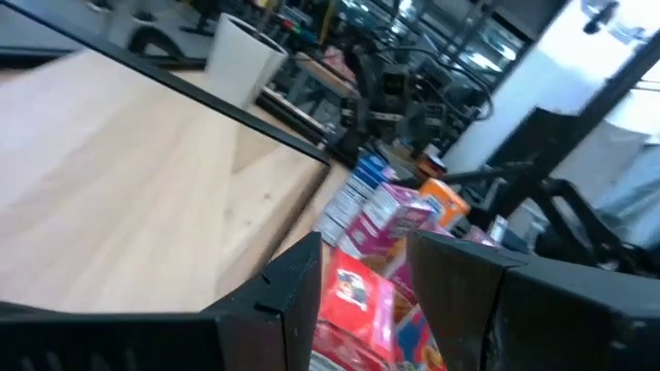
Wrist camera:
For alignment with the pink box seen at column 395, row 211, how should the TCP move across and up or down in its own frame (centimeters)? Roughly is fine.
6 cm right, 10 cm down

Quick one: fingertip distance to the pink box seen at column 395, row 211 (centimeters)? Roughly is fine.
28 cm

